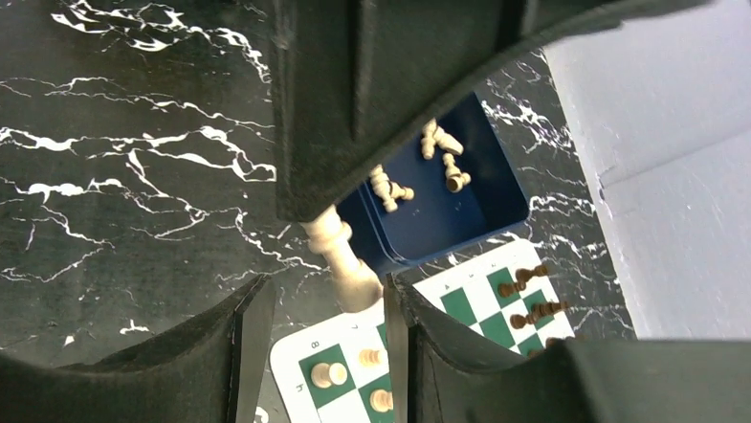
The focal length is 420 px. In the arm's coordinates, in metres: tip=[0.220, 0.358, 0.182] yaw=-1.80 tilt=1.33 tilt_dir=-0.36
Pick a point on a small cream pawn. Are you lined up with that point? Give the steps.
Small cream pawn: pixel (328, 373)
Going straight down, the gripper lands at: (326, 282)
Error right in the picture ≈ 0.067 m
Error up in the picture ≈ -0.016 m
Picture right, in the arm's axes = (cos(yaw), sin(yaw)) = (cos(-1.80), sin(-1.80)) = (-0.227, -0.974)
Picture up, in the arm's axes = (-sin(yaw), cos(yaw)) = (0.974, -0.227)
Move = error right × picture right + error up × picture up = 0.067 × (-0.227, -0.974) + (-0.016) × (0.974, -0.227) = (-0.031, -0.062) m
Goal = tip + move = (0.220, 0.358) + (-0.031, -0.062) = (0.189, 0.296) m
Length of the move = √((-0.031)² + (-0.062)²) = 0.069 m
Lined up (within 0.02 m)? 0.069 ≥ 0.02, so no
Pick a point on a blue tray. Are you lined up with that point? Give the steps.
Blue tray: pixel (438, 222)
Going straight down, the gripper lands at: (326, 282)
Error right in the picture ≈ 0.197 m
Error up in the picture ≈ 0.135 m
Picture right, in the arm's axes = (cos(yaw), sin(yaw)) = (cos(-1.80), sin(-1.80)) = (-0.227, -0.974)
Picture up, in the arm's axes = (-sin(yaw), cos(yaw)) = (0.974, -0.227)
Move = error right × picture right + error up × picture up = 0.197 × (-0.227, -0.974) + 0.135 × (0.974, -0.227) = (0.087, -0.223) m
Goal = tip + move = (0.220, 0.358) + (0.087, -0.223) = (0.307, 0.135) m
Length of the move = √(0.087² + (-0.223)²) = 0.239 m
Lined up (within 0.02 m)? 0.239 ≥ 0.02, so no
